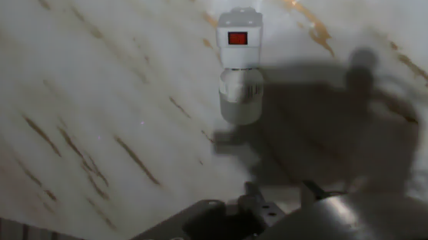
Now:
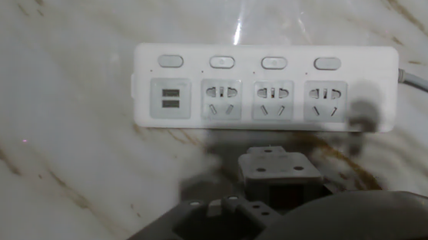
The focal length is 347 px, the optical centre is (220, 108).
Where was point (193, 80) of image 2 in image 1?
out of view
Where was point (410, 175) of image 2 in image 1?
[355, 29]
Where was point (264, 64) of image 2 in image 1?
out of view
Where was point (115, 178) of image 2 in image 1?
[120, 17]
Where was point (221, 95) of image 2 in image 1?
out of view
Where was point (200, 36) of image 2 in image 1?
out of view
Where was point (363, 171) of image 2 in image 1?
[317, 23]
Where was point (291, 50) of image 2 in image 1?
out of view
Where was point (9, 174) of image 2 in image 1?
[39, 8]
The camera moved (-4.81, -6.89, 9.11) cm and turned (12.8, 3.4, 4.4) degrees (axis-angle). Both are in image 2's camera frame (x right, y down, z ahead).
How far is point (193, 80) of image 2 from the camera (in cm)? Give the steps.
Same point in image 1: out of view, so can't triangulate
Depth ≈ 27.9 cm
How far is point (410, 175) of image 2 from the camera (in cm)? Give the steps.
Same point in image 1: (355, 29)
Lens distortion: small
Corrected for the turn = (355, 29) rotated by (-12.8, -3.4, -4.4) degrees = (325, 100)
Parallax in x = 325 - 410 = -85 px
Pixels from centre = 325 - 220 = 105 px
Depth = (focal length · move right - pixels from centre · move ahead) / parallax = (347 · (-4.81) - 105 · 9.11) / (-85) = (-1669.07 - 956.55) / (-85) = -2625.62 / (-85) = 30.9 cm
